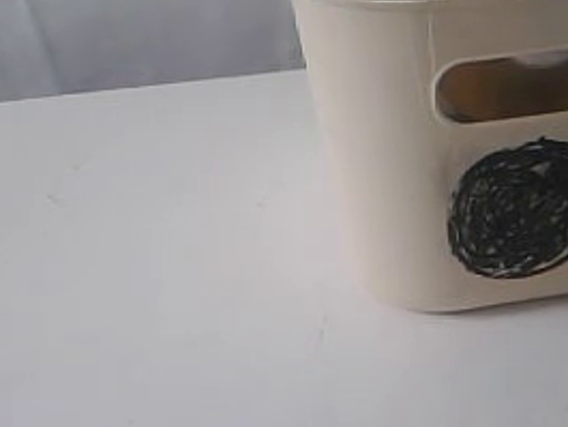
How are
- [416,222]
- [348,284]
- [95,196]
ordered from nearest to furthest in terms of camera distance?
[416,222], [348,284], [95,196]

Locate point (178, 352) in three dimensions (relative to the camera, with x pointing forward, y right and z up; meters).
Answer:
(0.506, -0.049, -0.066)

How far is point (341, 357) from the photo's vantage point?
482 millimetres

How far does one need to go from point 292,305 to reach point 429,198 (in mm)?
104

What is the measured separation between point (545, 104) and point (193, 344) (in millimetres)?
199

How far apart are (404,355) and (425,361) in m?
0.012

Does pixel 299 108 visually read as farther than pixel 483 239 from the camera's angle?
Yes

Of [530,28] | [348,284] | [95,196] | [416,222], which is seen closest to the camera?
[530,28]

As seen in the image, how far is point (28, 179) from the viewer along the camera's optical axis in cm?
69.1

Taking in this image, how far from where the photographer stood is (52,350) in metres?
0.524

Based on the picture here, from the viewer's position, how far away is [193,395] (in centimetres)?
47.5

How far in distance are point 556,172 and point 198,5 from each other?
42.9 cm

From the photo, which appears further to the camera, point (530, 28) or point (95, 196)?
point (95, 196)

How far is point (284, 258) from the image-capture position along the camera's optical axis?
56.6 centimetres

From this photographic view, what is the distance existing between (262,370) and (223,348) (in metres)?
0.027

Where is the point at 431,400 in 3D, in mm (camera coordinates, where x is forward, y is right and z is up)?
(444, 63, -80)

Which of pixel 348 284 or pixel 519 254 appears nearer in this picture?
pixel 519 254

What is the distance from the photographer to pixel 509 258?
47.1 cm

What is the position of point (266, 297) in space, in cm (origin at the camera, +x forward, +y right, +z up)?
(53.6, -0.9, -4.2)

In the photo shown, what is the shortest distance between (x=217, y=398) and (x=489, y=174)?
15.5 centimetres

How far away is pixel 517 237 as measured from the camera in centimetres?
46.6

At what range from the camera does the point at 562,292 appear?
1.611 feet

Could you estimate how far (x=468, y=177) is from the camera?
44.9 centimetres
